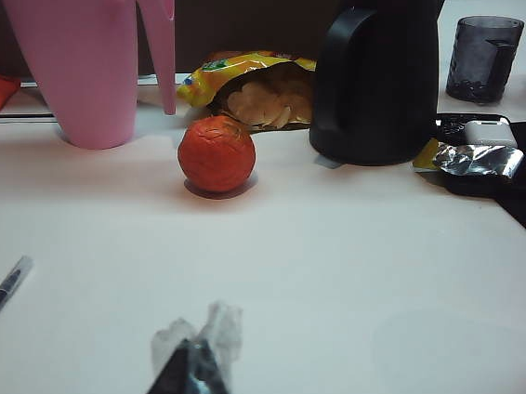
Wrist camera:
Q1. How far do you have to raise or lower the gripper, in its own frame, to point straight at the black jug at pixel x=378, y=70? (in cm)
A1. Move the gripper 3.5 cm down.

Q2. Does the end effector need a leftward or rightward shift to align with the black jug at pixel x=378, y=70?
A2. Pretty sure it's right.

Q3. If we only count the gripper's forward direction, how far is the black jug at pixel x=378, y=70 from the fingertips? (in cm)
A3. Approximately 33.4 cm.

